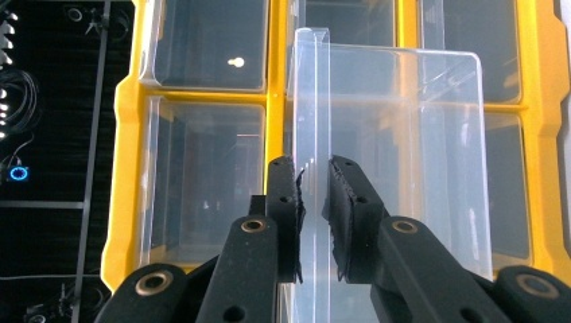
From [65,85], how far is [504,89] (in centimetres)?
255.3

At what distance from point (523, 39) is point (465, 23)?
0.147 feet

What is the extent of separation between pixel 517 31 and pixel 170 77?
26.2 centimetres

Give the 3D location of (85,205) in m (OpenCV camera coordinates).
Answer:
(-1.352, 0.293, 1.958)

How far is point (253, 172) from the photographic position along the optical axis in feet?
0.676

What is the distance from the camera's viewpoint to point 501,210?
0.207 m

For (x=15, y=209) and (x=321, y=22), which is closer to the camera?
(x=321, y=22)

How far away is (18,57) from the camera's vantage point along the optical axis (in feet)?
6.704

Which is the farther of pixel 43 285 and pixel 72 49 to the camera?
pixel 72 49

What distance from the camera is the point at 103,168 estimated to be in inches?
78.92

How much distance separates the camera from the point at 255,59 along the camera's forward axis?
20.6 cm

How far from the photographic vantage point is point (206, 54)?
0.206 meters

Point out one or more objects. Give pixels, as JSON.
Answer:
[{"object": "clear drawer", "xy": [404, 167]}]

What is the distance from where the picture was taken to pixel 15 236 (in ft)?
6.273

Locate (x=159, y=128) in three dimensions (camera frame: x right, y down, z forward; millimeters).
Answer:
(-85, -23, 197)

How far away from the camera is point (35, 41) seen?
206.5cm

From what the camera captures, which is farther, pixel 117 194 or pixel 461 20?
pixel 461 20

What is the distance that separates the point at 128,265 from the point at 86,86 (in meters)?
2.359
